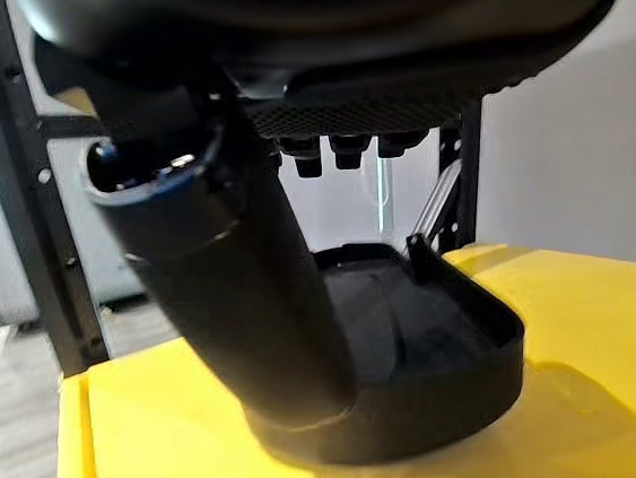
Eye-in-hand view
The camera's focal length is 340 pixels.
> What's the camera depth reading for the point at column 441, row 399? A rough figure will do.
5 inches
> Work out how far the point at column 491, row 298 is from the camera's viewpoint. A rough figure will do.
7 inches
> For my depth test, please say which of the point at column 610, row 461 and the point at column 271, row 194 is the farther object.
the point at column 610, row 461
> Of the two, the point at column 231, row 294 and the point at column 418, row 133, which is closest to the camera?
the point at column 231, row 294
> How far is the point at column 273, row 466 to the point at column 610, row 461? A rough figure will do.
5 inches
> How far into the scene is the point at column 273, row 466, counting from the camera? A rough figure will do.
6 inches
